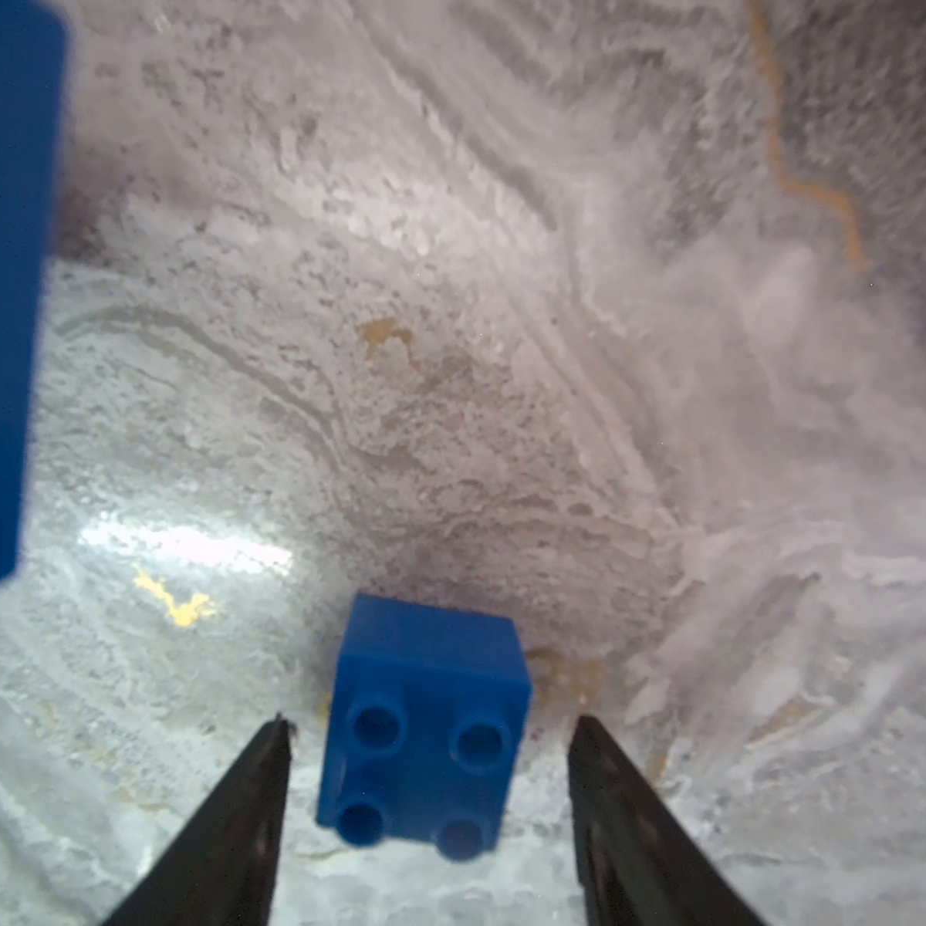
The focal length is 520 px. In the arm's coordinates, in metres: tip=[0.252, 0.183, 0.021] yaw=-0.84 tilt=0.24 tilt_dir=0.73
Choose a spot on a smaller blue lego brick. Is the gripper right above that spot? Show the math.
Smaller blue lego brick: pixel (430, 705)
Going straight down, the gripper lands at: (426, 749)
Error right in the picture ~ 0.000 m
Error up in the picture ~ 0.016 m
Picture right, in the arm's axes = (cos(yaw), sin(yaw)) = (cos(-0.84), sin(-0.84)) = (0.667, -0.745)
Picture up, in the arm's axes = (-sin(yaw), cos(yaw)) = (0.745, 0.667)
Move = error right * picture right + error up * picture up = 0.000 * (0.667, -0.745) + 0.016 * (0.745, 0.667) = (0.012, 0.011) m
New position = tip + move = (0.252, 0.183) + (0.012, 0.011) = (0.264, 0.194) m
Distance to move = sqrt(0.012**2 + 0.011**2) = 0.016 m
Lined up (within 0.02 m)? 0.016 < 0.02, so yes
